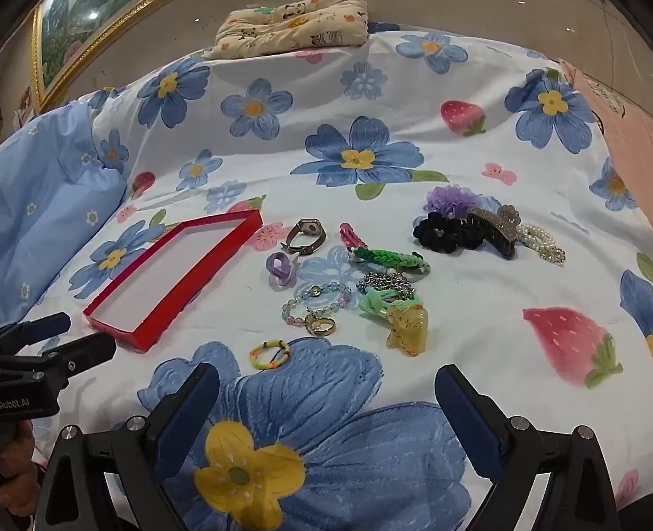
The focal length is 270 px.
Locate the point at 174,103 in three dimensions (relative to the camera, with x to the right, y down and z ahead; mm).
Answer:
(-420, -462, 581)

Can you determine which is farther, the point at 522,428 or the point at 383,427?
the point at 383,427

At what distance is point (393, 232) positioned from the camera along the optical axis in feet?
1.158

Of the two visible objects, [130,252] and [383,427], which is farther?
[130,252]

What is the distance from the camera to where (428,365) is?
17.8 cm

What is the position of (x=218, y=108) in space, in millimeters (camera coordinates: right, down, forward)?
(-278, -414, 591)

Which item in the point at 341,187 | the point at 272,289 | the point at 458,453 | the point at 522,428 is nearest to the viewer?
the point at 522,428

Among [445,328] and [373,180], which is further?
[373,180]

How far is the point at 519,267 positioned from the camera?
256mm

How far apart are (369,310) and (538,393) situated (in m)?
0.162

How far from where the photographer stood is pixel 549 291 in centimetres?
22.0

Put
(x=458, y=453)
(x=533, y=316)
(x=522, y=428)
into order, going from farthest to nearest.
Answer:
(x=533, y=316)
(x=458, y=453)
(x=522, y=428)

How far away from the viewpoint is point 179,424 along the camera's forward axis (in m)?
0.070

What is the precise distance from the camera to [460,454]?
0.410ft

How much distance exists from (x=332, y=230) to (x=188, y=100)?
0.587m

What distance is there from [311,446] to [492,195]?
1.540 feet

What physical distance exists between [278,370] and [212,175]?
60.4cm

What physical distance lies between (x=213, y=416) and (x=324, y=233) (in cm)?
26.8

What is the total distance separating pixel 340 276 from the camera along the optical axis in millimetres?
302

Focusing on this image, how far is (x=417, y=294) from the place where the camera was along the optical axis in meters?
0.255

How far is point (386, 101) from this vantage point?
0.567 meters

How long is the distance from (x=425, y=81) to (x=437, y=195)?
0.377 meters

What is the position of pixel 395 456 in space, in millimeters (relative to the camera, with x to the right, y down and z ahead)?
(43, 115, 134)
